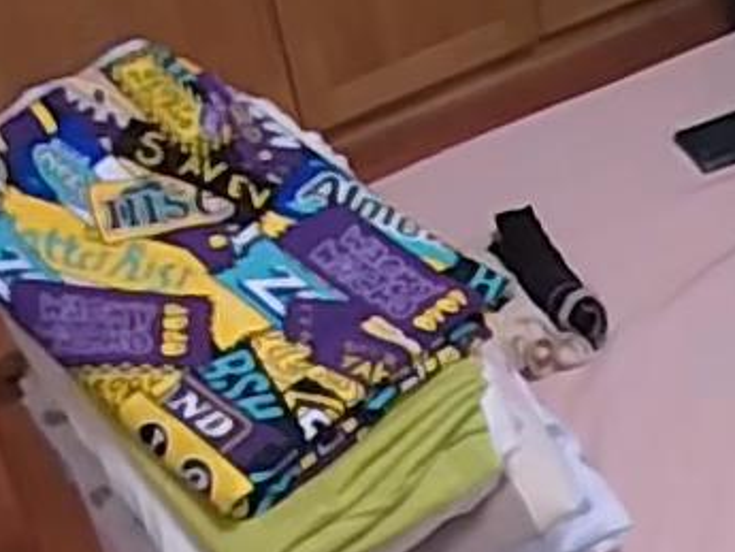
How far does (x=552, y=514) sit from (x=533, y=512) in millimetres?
18

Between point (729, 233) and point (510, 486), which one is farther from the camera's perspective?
point (729, 233)

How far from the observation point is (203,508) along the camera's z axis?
0.836m

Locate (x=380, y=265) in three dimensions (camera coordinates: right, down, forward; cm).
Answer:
(1.0, -0.7, 94.1)

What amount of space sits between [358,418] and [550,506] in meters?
0.208

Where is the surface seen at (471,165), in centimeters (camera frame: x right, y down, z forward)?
(11.6, -12.1, 141.1)

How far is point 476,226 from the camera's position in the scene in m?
1.295

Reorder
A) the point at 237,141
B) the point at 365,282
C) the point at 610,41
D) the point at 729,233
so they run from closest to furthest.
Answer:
the point at 365,282, the point at 237,141, the point at 729,233, the point at 610,41

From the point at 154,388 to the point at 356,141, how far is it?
141.2 centimetres

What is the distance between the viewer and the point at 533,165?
1.360 metres

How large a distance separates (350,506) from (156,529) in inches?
5.33

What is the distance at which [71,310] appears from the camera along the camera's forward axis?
3.057ft

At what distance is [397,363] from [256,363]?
0.096 meters

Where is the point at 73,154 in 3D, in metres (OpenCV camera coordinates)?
(-0.226, -0.092, 1.029)

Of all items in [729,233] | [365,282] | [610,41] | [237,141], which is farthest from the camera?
[610,41]

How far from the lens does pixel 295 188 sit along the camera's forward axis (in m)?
0.989

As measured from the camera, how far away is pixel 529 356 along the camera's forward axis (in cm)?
118.7

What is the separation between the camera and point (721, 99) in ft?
4.690

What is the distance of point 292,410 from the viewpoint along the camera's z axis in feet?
2.765

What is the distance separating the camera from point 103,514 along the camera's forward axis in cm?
111.5

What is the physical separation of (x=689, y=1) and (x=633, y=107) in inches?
37.70

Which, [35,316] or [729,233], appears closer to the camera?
[35,316]

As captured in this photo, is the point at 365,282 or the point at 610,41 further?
the point at 610,41
